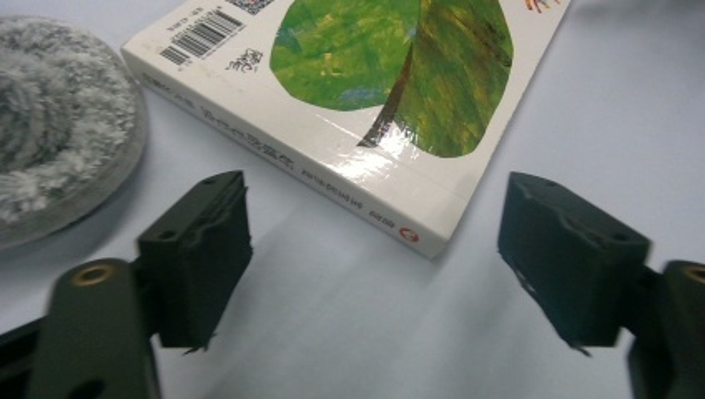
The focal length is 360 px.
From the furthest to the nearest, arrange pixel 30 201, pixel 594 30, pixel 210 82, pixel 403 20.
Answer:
pixel 594 30
pixel 403 20
pixel 210 82
pixel 30 201

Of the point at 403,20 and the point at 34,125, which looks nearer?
the point at 34,125

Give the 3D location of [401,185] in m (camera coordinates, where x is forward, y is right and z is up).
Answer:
(0.115, 0.016, 0.004)

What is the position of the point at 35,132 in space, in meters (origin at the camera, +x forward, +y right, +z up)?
(0.094, -0.083, 0.018)

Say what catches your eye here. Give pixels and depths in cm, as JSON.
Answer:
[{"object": "book", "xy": [366, 92], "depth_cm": 12.8}]

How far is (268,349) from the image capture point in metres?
0.104

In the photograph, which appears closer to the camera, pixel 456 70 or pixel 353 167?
pixel 353 167

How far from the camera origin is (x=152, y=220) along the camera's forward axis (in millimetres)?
118

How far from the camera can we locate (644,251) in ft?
0.206

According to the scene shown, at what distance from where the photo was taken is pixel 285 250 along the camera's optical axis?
118 mm

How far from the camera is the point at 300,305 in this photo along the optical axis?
111 mm

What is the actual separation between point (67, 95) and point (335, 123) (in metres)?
0.080

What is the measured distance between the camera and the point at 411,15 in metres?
0.150

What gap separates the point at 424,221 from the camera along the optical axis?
0.111 m

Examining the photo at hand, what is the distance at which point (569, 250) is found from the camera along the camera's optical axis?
7.0 centimetres

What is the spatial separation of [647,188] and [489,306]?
3.40 inches

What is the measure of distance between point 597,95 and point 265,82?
0.146m

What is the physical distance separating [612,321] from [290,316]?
0.081 m
